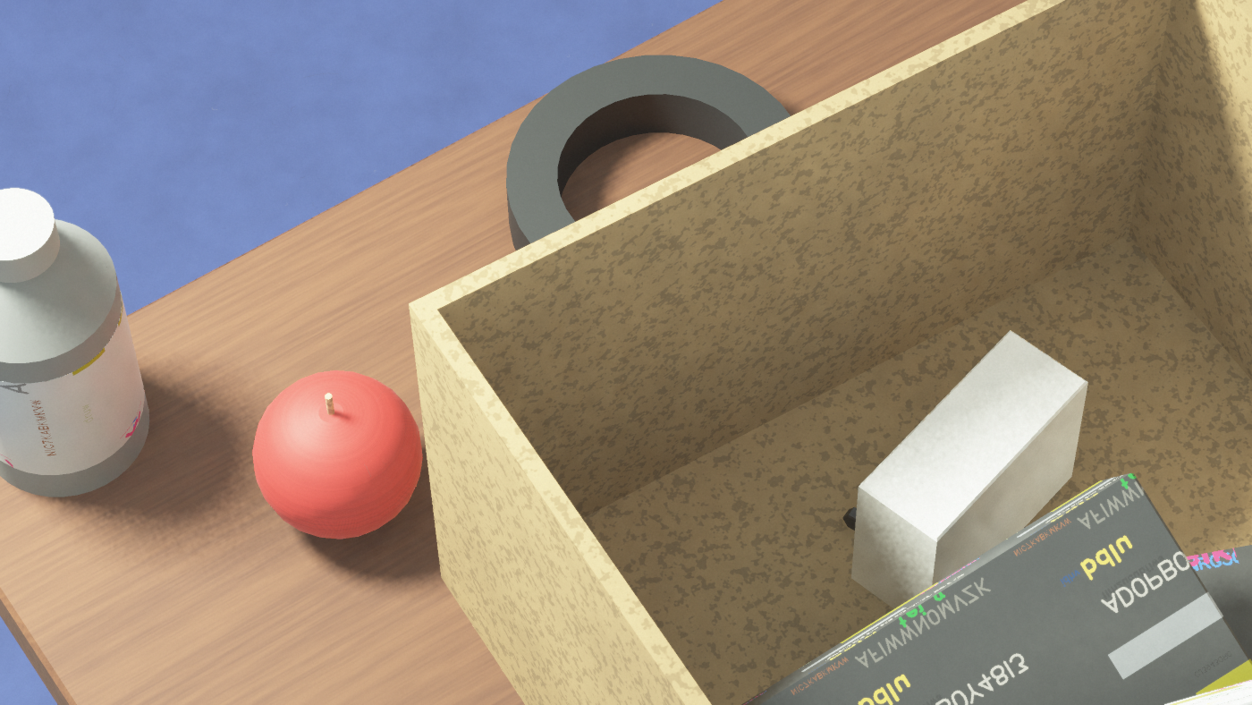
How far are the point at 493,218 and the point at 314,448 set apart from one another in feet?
0.514

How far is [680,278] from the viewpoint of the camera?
1.135 meters

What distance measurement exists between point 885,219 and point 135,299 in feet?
4.218

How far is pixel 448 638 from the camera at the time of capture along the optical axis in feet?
3.930

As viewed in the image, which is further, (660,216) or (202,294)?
(202,294)

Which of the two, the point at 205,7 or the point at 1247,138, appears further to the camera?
the point at 205,7

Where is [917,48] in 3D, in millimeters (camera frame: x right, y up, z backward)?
(115, 119, -1343)

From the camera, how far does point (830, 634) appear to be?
1193 mm

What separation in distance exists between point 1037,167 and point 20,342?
0.361 m

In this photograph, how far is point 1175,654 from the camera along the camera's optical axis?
3.507 feet

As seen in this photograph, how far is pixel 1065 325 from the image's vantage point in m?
1.265

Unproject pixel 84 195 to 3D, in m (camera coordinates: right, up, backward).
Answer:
(-0.387, 0.112, -2.442)

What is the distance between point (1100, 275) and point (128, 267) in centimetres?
124.6

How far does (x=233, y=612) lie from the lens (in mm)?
1205

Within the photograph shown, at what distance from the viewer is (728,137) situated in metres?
1.306

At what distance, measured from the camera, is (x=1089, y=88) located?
1.188 metres

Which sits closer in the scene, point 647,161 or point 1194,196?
point 1194,196
